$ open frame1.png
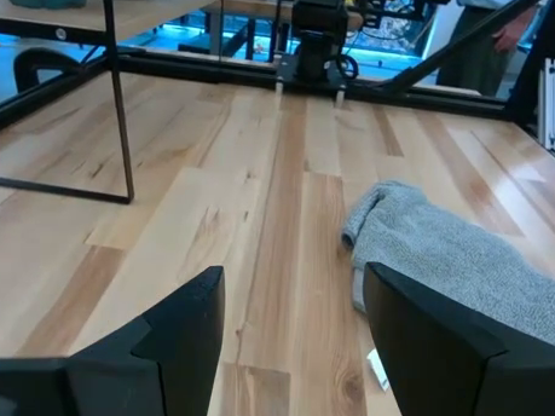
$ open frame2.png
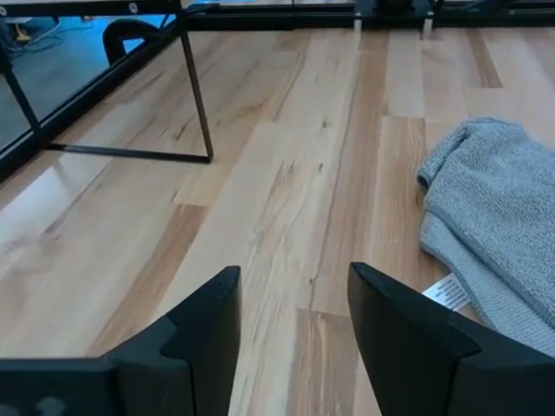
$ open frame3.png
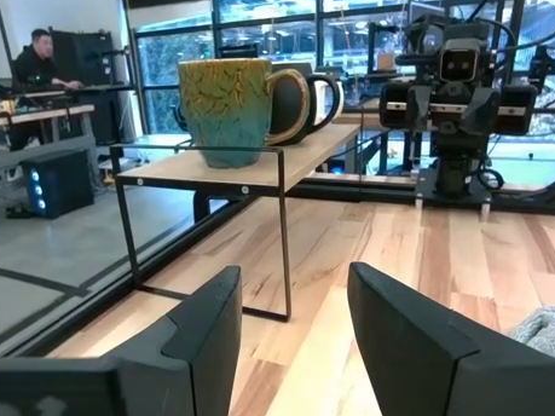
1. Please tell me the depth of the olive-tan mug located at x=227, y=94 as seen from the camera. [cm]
38.8
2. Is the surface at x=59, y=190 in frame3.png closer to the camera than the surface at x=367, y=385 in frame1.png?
No.
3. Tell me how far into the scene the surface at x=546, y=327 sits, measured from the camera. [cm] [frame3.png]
34.2
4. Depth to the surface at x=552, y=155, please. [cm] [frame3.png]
338.6
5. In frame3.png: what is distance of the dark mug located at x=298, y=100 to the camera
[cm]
40.6
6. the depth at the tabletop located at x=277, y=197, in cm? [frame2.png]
33.5
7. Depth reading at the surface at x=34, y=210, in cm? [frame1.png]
32.5
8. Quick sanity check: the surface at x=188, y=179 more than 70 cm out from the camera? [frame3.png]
No.
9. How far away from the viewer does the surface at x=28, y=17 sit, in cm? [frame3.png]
371.4
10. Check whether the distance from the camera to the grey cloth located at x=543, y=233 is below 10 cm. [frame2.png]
No.
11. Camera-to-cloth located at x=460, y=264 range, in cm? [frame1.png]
31.2
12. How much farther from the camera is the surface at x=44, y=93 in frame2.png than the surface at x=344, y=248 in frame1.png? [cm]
206.0
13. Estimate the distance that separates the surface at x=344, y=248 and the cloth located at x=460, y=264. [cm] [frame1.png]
9.0
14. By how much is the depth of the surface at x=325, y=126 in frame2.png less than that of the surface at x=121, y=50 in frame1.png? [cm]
28.8
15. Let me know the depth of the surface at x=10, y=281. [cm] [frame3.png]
208.8
